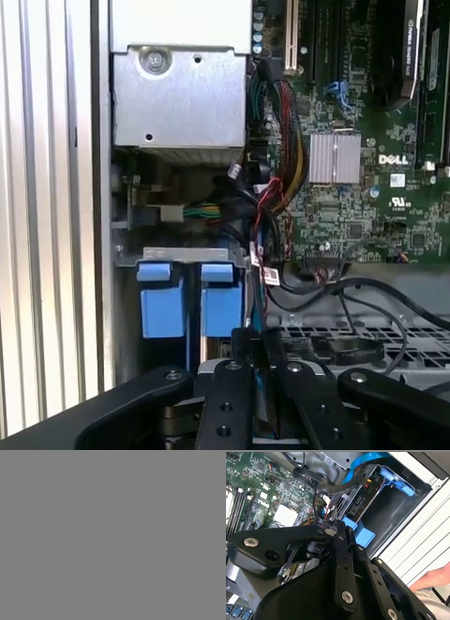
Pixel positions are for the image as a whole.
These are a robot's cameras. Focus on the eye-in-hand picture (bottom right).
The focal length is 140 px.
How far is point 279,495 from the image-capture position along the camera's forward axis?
0.306m

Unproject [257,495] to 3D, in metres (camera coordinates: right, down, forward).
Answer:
(-0.178, -0.089, 0.306)

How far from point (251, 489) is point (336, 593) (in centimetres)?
32.6

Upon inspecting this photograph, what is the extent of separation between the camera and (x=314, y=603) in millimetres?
64

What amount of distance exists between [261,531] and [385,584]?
94 millimetres

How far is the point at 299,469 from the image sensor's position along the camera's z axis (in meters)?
0.284

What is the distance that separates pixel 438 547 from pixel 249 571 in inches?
18.33

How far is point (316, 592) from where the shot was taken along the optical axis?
0.069m

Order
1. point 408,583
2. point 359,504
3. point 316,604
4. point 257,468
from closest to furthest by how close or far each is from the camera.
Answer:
point 316,604 → point 359,504 → point 257,468 → point 408,583

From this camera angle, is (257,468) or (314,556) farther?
(257,468)

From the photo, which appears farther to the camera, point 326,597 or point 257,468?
point 257,468

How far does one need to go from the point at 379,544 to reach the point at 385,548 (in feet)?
0.040

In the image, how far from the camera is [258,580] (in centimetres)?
6.6

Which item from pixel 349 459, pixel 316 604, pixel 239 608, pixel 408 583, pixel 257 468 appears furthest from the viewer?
pixel 408 583

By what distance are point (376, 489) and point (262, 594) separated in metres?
0.163

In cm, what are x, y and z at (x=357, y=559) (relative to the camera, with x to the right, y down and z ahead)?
(1.6, 1.9, 11.0)

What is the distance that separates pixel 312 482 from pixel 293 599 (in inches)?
10.76

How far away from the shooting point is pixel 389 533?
196mm

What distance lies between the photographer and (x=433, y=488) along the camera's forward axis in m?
0.156

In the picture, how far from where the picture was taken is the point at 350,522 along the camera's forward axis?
7.40 inches

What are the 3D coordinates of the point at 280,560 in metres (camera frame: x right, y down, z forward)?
(-0.029, 0.013, 0.070)

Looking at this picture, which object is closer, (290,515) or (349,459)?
(349,459)

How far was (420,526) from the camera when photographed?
1.175 feet
